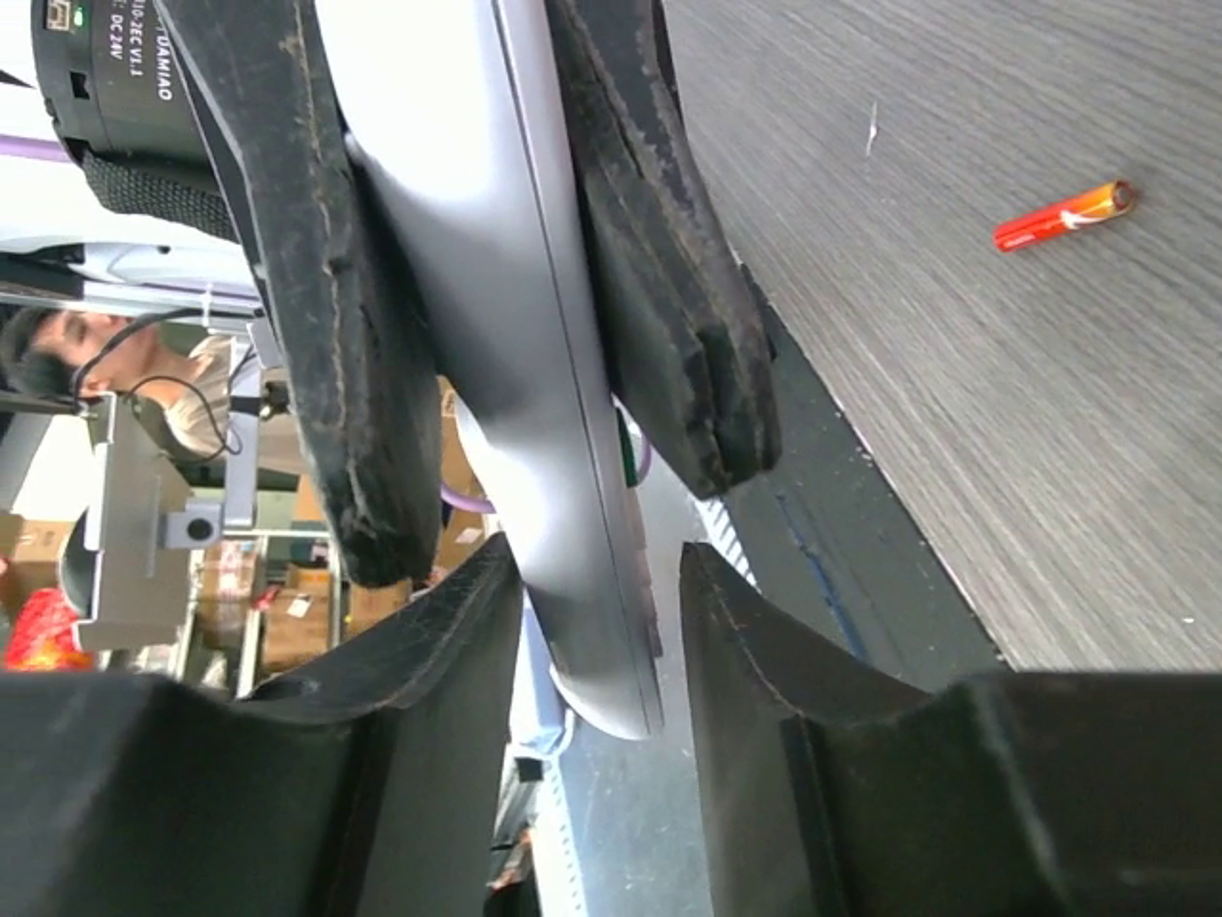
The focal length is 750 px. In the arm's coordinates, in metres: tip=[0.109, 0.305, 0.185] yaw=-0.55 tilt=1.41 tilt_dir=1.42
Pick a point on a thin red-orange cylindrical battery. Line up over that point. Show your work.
Thin red-orange cylindrical battery: pixel (1104, 201)
Spot straight below the gripper: (1156, 583)
Offset right in the picture ~ 0.014 m, ignoring height (the point only appears left of the landing spot because of the viewpoint)
Offset up in the picture ~ 0.111 m
Picture right, in the arm's axes = (cos(yaw), sin(yaw)) = (cos(-0.55), sin(-0.55)) = (0.853, -0.523)
Picture up, in the arm's axes = (-sin(yaw), cos(yaw)) = (0.523, 0.853)
Move = offset right * picture right + offset up * picture up = 0.014 * (0.853, -0.523) + 0.111 * (0.523, 0.853) = (0.070, 0.087) m
New position = tip + move = (0.109, 0.305) + (0.070, 0.087) = (0.179, 0.392) m
Length of the move = sqrt(0.070**2 + 0.087**2) = 0.112 m
Lined up before the move (within 0.02 m)? 0.112 >= 0.02, so no
